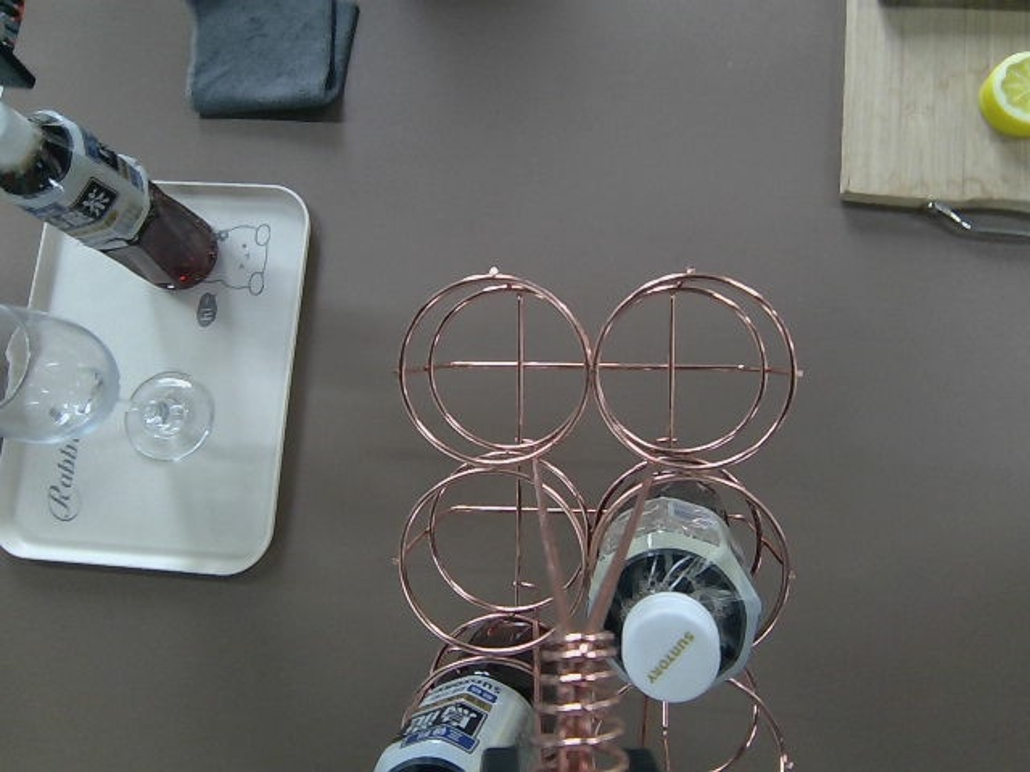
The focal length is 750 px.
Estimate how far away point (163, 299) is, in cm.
60.1
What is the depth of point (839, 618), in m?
0.52
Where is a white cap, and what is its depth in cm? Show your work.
Position in the image: (20, 135)
Edge pixels: (20, 114), (20, 168)
Size in pixels = 168 - 114 = 54 px
Actual size ≈ 2.8 cm
Distance = focal length × actual size / size in pixels = 750 × 2.8 / 54 = 38.9 cm
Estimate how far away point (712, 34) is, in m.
0.61
